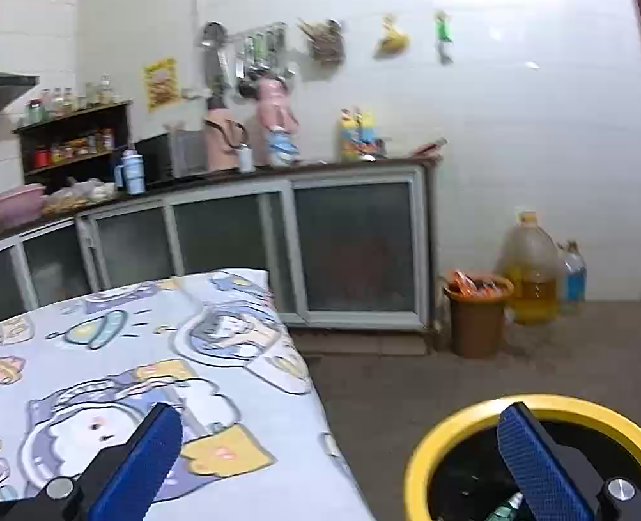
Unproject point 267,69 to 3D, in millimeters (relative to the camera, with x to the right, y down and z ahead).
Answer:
(-283, -999, 1866)

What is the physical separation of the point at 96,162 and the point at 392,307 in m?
2.144

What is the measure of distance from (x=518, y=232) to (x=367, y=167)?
0.789 metres

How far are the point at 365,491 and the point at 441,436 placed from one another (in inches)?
24.18

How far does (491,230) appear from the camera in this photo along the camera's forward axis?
176.0 centimetres

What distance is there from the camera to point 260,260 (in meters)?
1.551

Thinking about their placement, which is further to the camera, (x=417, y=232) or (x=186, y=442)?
(x=417, y=232)

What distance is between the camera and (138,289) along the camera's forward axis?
0.810m

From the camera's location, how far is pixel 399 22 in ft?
5.300

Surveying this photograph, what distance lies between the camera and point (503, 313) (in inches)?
52.57

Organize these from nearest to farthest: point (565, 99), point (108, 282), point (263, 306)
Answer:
point (263, 306), point (565, 99), point (108, 282)

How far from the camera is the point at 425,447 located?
34.9 centimetres

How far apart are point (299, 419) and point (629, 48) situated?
215.6 centimetres

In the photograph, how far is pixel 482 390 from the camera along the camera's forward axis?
116.7cm

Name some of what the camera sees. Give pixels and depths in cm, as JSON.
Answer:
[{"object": "yellow bin", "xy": [470, 441], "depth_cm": 37.4}]

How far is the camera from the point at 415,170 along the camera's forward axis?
1.262 metres

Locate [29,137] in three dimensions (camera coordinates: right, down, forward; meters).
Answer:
(-1.905, -0.844, 1.958)

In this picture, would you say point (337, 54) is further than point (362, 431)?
Yes
